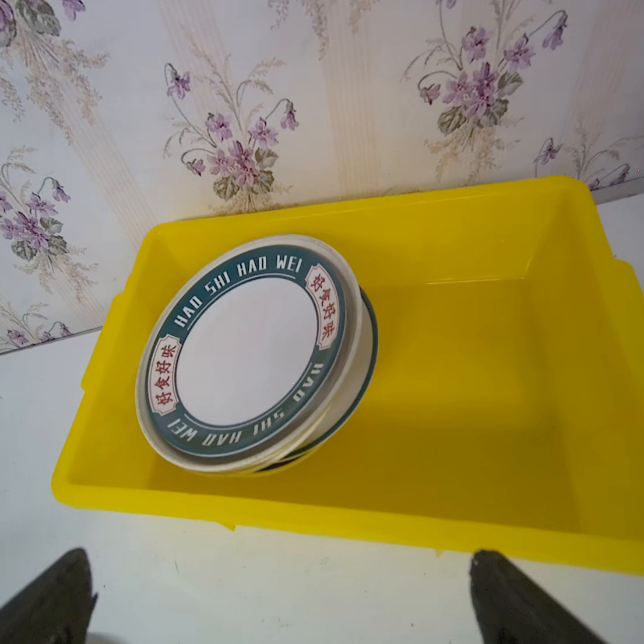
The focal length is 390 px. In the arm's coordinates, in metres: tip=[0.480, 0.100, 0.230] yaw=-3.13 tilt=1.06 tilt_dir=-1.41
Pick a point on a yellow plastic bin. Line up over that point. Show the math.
Yellow plastic bin: pixel (376, 524)
Where the gripper would land: (355, 598)
Offset right in the image ≈ 0.023 m
Offset up in the image ≈ 0.028 m
Image right, in the arm's axes = (cos(yaw), sin(yaw)) = (cos(-3.13), sin(-3.13)) = (-1.000, -0.012)
Image up, in the arm's axes = (-sin(yaw), cos(yaw)) = (0.012, -1.000)
Move = offset right × image right + offset up × image up = 0.023 × (-1.000, -0.012) + 0.028 × (0.012, -1.000) = (-0.023, -0.028) m
Goal = tip + move = (0.480, 0.100) + (-0.023, -0.028) = (0.457, 0.072) m
Length of the move = √((-0.023)² + (-0.028)²) = 0.036 m
Already lined up (within 0.02 m)? 0.036 ≥ 0.02, so no
